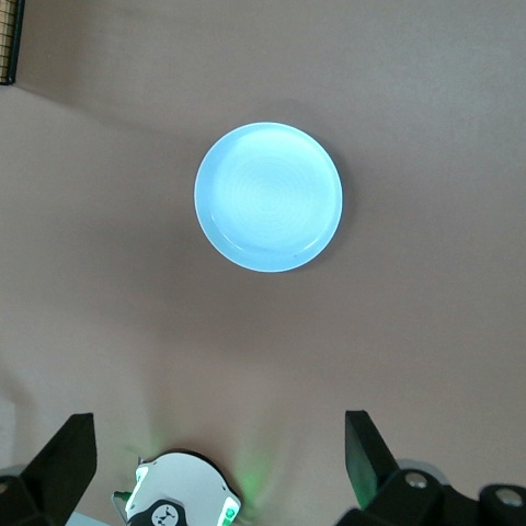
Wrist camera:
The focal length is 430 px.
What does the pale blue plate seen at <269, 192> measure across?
18.1 cm.
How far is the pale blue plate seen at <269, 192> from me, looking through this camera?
52.8 cm.
